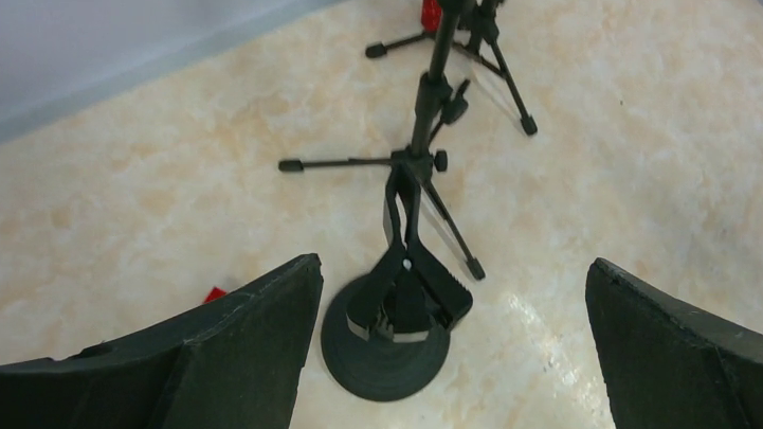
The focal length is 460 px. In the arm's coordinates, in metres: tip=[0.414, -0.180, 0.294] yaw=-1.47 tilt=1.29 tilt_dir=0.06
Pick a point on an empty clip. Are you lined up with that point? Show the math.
Empty clip: pixel (416, 286)
Spot straight below the gripper: (433, 300)
Gap right in the image ≈ -0.007 m
Gap up in the image ≈ 0.006 m
Image right, in the arm's axes = (cos(yaw), sin(yaw)) = (cos(-1.47), sin(-1.47)) = (0.101, -0.995)
Image up, in the arm's axes = (-sin(yaw), cos(yaw)) = (0.995, 0.101)
Move = gap right × image right + gap up × image up = -0.007 × (0.101, -0.995) + 0.006 × (0.995, 0.101) = (0.005, 0.008) m
Target = tip + move = (0.414, -0.180) + (0.005, 0.008) = (0.419, -0.172) m
Length of the move = √(0.005² + 0.008²) = 0.009 m
Lined up (within 0.02 m)? 0.009 < 0.02, so yes
